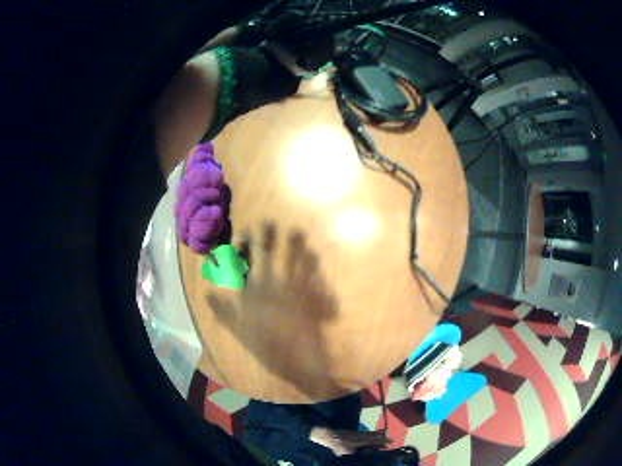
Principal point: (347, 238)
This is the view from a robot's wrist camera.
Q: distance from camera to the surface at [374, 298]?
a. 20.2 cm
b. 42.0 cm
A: a.
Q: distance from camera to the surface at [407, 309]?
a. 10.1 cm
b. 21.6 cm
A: b.
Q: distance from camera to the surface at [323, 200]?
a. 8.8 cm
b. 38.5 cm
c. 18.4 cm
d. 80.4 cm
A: c.
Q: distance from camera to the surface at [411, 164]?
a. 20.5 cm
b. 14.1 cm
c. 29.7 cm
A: a.
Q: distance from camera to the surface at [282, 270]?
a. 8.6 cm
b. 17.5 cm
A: b.
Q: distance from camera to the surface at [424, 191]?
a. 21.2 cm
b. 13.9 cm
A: a.
